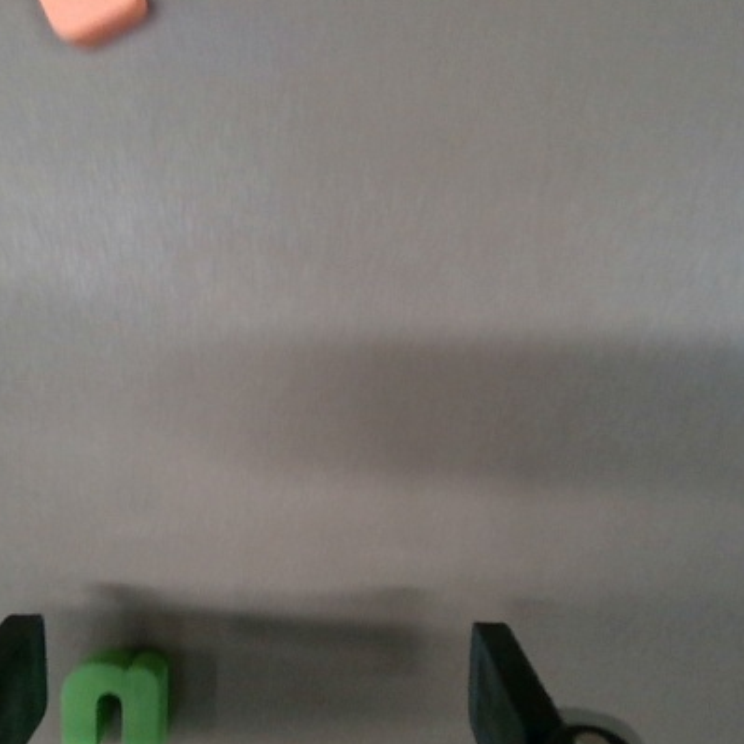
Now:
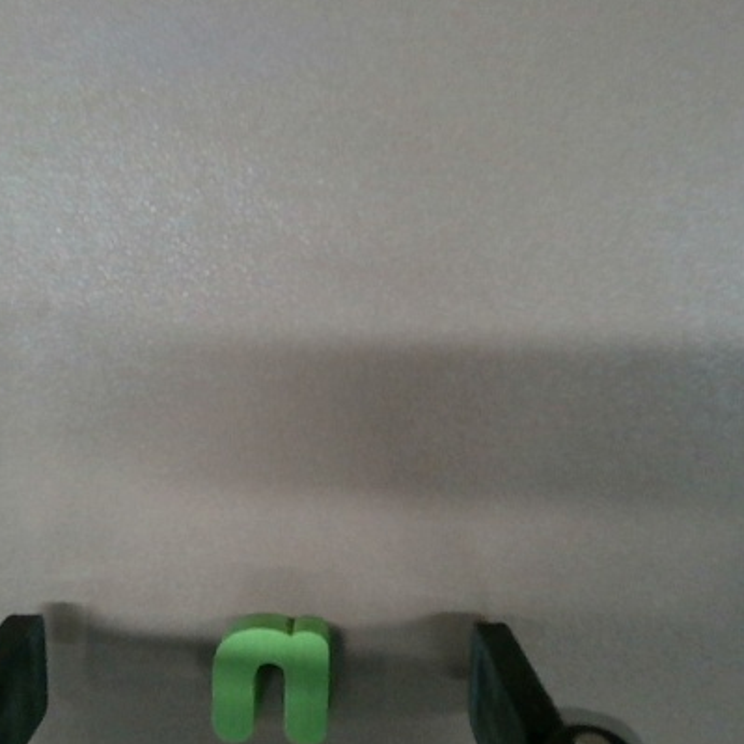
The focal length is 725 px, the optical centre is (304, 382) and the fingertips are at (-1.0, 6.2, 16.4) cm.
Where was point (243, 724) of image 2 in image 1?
out of view
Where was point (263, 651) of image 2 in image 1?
[103, 684]
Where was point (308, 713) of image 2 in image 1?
[141, 737]
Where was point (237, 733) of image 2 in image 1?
out of view
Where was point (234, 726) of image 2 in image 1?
out of view
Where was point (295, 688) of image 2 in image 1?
[131, 716]
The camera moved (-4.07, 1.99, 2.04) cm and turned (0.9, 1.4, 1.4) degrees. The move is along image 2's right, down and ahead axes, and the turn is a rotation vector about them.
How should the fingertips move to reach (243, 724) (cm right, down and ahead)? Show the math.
Same point in image 1: out of view, so can't triangulate
Depth by eye ≈ 14.7 cm
Right of the camera = (x - centre x) * depth / focal length = (243 - 304) * 14.7 / 725 = -1.2 cm
Down from the camera = (y - centre y) * depth / focal length = (724 - 382) * 14.7 / 725 = 6.9 cm
From the fingertips = (right, down, depth) - fingertips = (-1.2, 6.9, 14.7) - (-1.0, 6.2, 16.4) = (-0.2, 0.7, -1.7) cm
Would the fingertips close on that exact spot? yes
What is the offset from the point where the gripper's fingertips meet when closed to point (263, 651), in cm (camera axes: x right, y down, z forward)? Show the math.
Same point in image 1: (103, 684)
Lens distortion: small
Corrected for the turn = (103, 684) rotated by (-0.9, -1.4, -1.4) degrees = (90, 705)
Disparity in x = 90 - 263 = -173 px
Pixels from centre = 90 - 304 = -214 px
Depth = (focal length * move right - pixels from centre * move ahead) / disparity = (725 * (-4.07) - (-214) * 2.04) / (-173) = (-2950.75 - (-436.56)) / (-173) = -2514.19 / (-173) = 14.5 cm
Right of the camera = (x - centre x) * depth / focal length = (263 - 304) * 14.5 / 725 = -0.8 cm
Down from the camera = (y - centre y) * depth / focal length = (651 - 382) * 14.5 / 725 = 5.4 cm
From the fingertips = (right, down, depth) - fingertips = (-0.8, 5.4, 14.5) - (-1.0, 6.2, 16.4) = (0.2, -0.8, -1.9) cm
Would the fingertips close on that exact spot? yes
